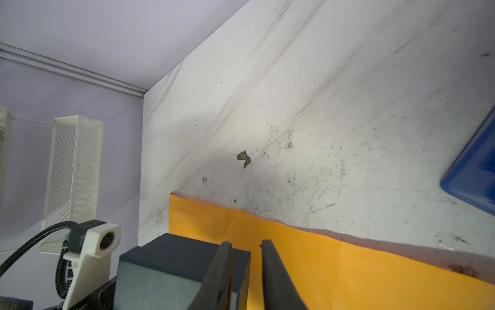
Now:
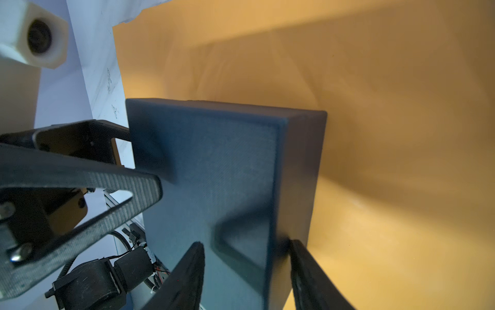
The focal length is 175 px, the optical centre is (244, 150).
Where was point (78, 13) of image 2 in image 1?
[147, 169]
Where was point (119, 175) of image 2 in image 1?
moved
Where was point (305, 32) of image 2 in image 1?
hidden
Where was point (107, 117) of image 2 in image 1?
[150, 239]
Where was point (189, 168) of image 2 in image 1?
out of view
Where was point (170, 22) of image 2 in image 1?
[204, 209]
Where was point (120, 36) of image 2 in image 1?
[174, 199]
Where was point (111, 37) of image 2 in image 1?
[167, 194]
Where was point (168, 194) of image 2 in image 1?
out of view
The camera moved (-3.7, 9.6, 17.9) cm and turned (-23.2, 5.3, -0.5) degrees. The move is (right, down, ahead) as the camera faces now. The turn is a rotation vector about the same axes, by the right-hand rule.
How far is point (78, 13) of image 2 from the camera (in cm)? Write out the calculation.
In image 1: (147, 169)
Lens distortion: small, but non-square pixels can throw off triangulation
Estimated depth ≈ 36.8 cm
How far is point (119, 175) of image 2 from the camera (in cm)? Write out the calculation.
In image 1: it moved, so can't triangulate
Estimated depth ≈ 9.3 cm
